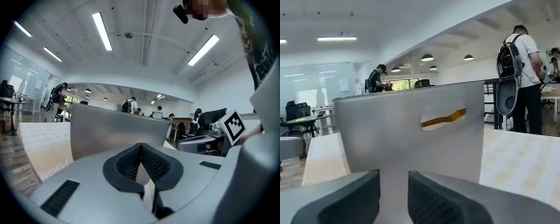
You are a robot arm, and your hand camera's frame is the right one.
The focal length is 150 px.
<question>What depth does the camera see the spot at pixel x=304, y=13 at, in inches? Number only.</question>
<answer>128.6</answer>
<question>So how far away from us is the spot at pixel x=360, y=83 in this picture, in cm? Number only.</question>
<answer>617.4</answer>
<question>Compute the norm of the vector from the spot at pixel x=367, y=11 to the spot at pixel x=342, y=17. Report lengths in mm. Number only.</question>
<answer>981</answer>
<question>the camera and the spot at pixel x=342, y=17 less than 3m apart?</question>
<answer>No.</answer>
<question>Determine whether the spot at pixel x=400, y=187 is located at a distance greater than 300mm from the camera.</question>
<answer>No.</answer>
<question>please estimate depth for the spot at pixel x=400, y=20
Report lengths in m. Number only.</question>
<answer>4.373</answer>
